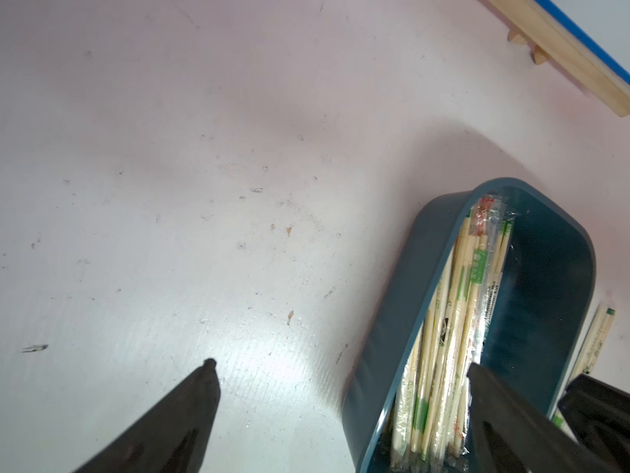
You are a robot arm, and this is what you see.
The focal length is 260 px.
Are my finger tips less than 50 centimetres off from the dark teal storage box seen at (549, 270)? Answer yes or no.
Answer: Yes
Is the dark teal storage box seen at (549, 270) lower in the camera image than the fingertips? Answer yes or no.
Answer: No
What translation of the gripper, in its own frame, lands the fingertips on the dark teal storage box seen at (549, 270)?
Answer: 20.2 centimetres right, 5.5 centimetres down, 14.8 centimetres forward
